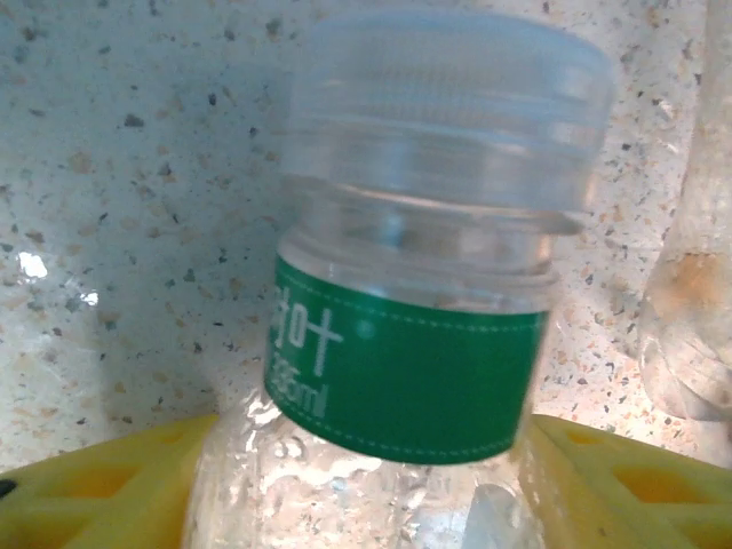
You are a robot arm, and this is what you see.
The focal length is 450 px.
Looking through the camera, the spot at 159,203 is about 8 centimetres away.
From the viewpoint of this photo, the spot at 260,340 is 9 centimetres away.
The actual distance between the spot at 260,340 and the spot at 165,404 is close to 2 centimetres.
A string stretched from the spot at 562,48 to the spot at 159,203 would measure 8 centimetres.
